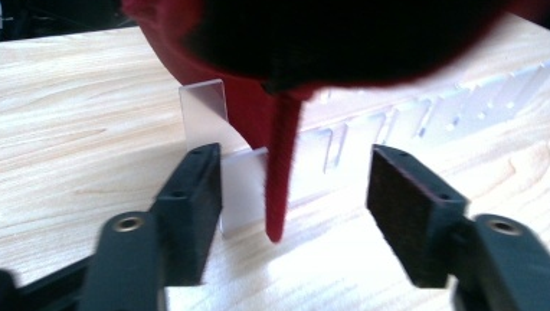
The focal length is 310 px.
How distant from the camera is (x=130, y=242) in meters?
0.061

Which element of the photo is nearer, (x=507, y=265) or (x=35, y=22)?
(x=507, y=265)

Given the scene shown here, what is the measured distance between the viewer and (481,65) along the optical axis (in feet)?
1.232

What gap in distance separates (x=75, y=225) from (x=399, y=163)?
190 millimetres

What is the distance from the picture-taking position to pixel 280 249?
0.190 metres

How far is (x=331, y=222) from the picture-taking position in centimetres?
20.7

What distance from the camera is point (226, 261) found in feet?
0.596

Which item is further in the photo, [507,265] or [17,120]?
[17,120]

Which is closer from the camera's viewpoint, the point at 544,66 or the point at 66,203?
the point at 66,203

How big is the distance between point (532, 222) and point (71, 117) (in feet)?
1.178

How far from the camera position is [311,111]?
278 millimetres

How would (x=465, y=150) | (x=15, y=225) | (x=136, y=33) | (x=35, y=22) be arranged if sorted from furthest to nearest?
(x=35, y=22)
(x=136, y=33)
(x=465, y=150)
(x=15, y=225)

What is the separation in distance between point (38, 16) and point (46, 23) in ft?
0.133

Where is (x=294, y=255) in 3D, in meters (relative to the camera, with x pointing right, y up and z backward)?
(0.012, -0.060, -0.188)

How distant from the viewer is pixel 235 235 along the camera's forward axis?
0.193 m

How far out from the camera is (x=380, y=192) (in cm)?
9.7

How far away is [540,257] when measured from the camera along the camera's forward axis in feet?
0.190

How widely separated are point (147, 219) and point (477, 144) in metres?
0.293

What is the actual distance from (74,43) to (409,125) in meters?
0.343

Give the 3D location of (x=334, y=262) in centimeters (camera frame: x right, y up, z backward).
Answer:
(3.6, -6.4, -18.8)

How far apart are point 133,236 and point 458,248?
0.235 ft

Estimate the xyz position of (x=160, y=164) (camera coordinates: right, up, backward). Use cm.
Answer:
(-8.4, -0.7, -22.6)

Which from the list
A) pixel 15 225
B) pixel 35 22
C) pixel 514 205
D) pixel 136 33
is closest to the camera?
pixel 15 225
